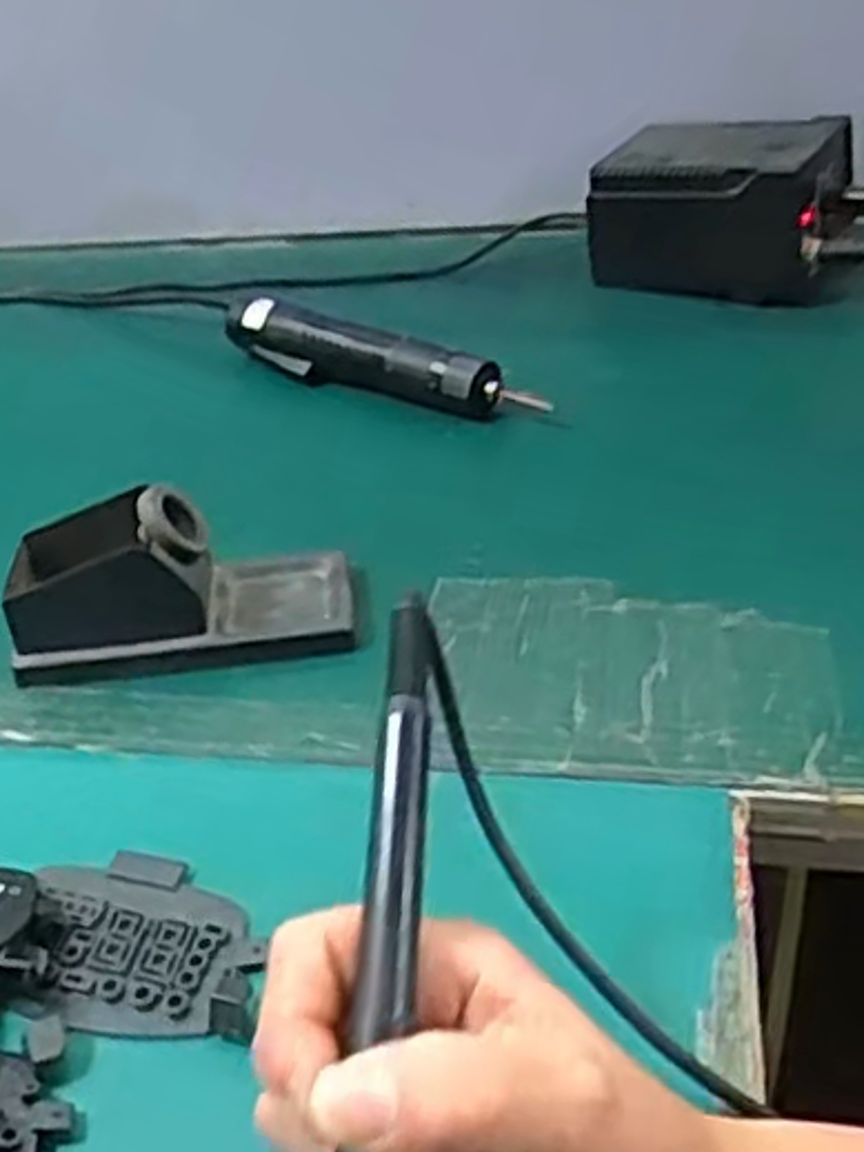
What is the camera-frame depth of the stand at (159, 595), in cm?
58.2
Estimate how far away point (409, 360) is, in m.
0.764
